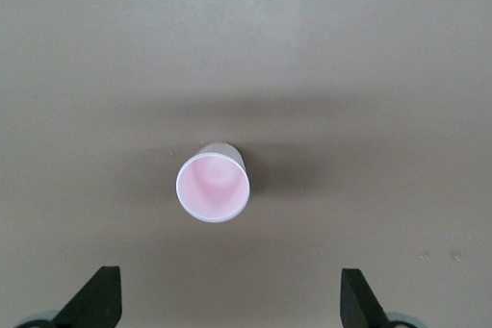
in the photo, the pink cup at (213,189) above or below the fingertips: above
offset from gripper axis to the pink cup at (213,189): left 4.3cm, then down 3.0cm
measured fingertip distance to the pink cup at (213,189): 30.1cm
